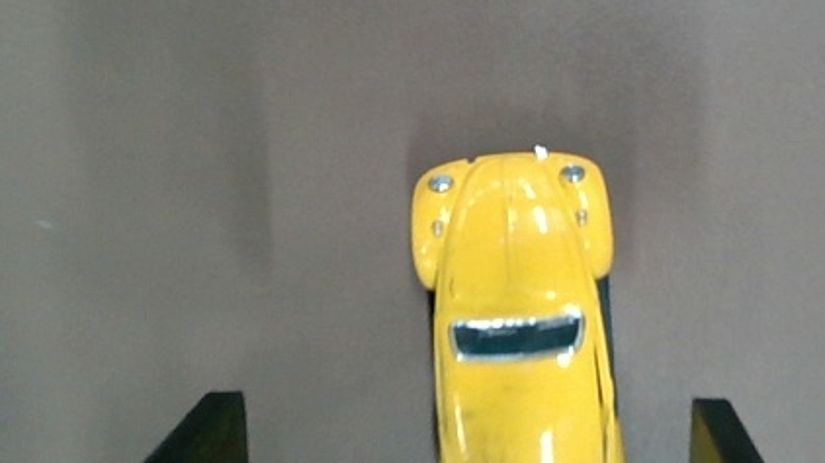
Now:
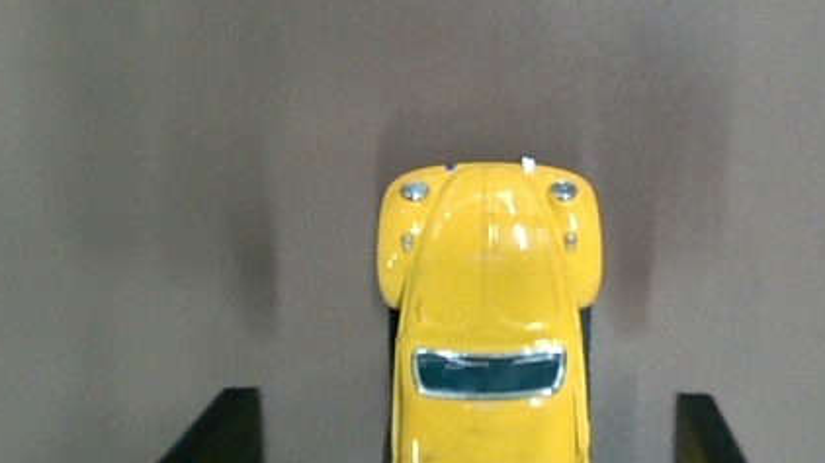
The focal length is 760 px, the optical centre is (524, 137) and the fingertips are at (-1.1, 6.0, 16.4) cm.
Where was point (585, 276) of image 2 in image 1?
[598, 249]
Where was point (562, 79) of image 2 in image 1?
[564, 71]
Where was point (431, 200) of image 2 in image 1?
[455, 190]
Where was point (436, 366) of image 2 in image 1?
[471, 335]
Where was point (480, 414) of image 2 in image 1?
[512, 374]
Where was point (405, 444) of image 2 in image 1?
[448, 405]
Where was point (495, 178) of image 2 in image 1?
[511, 167]
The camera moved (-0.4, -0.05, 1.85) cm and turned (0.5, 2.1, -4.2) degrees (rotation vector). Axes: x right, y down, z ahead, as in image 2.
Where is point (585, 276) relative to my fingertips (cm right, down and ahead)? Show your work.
In image 1: (598, 249)
Lens distortion: small
Without the rotation = (598, 249) rotated by (-0.5, -2.1, 4.2) degrees = (561, 260)
Shift in x = 561 − 585 = -24 px
Pixels from centre = 561 − 524 = 37 px
Depth = (focal length × move right − pixels from centre × move ahead) / shift = (760 × (-0.4) − 37 × 1.85) / (-24) = (-304 − 68.45) / (-24) = -372.45 / (-24) = 15.5 cm
Right of the camera = (x − centre x) × depth / focal length = (585 − 524) × 15.5 / 760 = 1.2 cm
Down from the camera = (y − centre y) × depth / focal length = (276 − 137) × 15.5 / 760 = 2.8 cm
Offset = (right, down, depth) − fingertips = (1.2, 2.8, 15.5) − (-1.1, 6.0, 16.4) = (2.3, -3.2, -0.9) cm
Is that point where the fingertips would close? no
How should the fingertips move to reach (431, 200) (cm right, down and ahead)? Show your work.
In image 1: (455, 190)
Lens distortion: small
Without the rotation = (455, 190) rotated by (-0.5, -2.1, 4.2) degrees = (423, 191)
Shift in y = 191 − 200 = -9 px, too small to triangulate
Depth ≈ 15.3 cm
Right of the camera = (x − centre x) × depth / focal length = (431 − 524) × 15.3 / 760 = -1.9 cm
Down from the camera = (y − centre y) × depth / focal length = (200 − 137) × 15.3 / 760 = 1.3 cm
Offset = (right, down, depth) − fingertips = (-1.9, 1.3, 15.3) − (-1.1, 6.0, 16.4) = (-0.8, -4.7, -1.1) cm
Is that point where the fingertips would close? no
